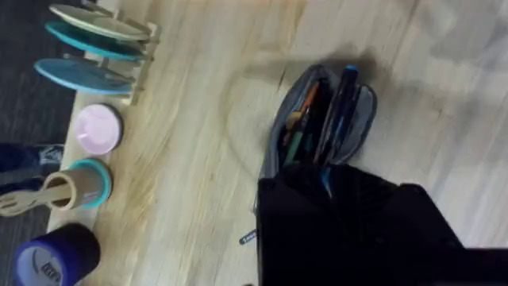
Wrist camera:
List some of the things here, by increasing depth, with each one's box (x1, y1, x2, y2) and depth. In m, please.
1. gray pencil case: [260, 64, 377, 178]; 0.328 m
2. cream plate: [49, 5, 149, 41]; 0.346 m
3. blue plate: [45, 22, 142, 60]; 0.352 m
4. blue plate: [34, 59, 131, 95]; 0.362 m
5. orange pencil: [300, 82, 319, 113]; 0.376 m
6. brown cup: [42, 168, 104, 211]; 0.427 m
7. pink cup: [74, 104, 122, 155]; 0.459 m
8. teal plate: [69, 158, 113, 208]; 0.461 m

